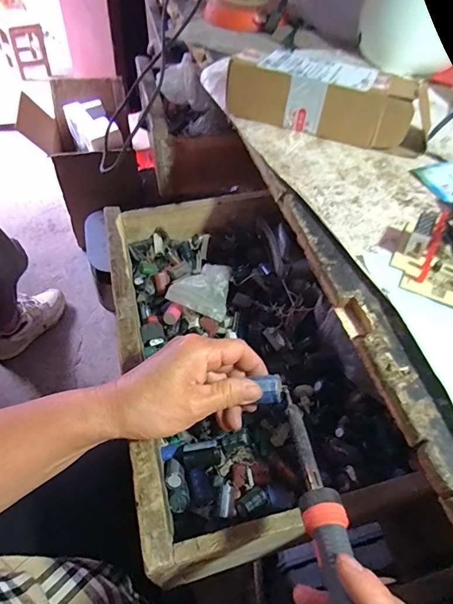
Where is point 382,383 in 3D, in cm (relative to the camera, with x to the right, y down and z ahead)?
(10.9, 5.7, 28.0)

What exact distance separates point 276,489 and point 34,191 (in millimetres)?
2091

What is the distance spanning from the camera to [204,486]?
35.8 cm

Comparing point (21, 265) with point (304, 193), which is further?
point (21, 265)

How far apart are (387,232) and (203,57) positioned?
0.47 metres

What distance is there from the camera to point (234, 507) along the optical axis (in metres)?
0.35

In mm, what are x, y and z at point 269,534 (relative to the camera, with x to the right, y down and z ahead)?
(32, 171, 295)

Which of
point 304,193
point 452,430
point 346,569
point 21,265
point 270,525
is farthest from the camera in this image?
point 21,265

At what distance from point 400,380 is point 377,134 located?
30.3 centimetres

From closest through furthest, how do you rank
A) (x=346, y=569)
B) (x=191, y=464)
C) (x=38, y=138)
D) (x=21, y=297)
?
1. (x=346, y=569)
2. (x=191, y=464)
3. (x=21, y=297)
4. (x=38, y=138)

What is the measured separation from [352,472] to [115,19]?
4.972ft

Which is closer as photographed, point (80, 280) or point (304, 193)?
point (304, 193)

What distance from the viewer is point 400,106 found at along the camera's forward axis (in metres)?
0.43

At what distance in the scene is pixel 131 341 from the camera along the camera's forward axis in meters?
0.38

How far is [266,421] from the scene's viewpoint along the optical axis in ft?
1.30

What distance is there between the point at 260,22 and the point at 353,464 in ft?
2.41

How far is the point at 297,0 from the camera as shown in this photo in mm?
704

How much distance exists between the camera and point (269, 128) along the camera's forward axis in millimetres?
481

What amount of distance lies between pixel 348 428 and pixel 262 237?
0.842 feet

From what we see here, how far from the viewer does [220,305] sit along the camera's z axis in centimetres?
45.2

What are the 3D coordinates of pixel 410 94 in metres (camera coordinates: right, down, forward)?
(0.202, -0.228, 0.442)

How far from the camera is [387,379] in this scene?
10.97 inches

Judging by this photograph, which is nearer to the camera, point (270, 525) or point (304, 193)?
point (270, 525)
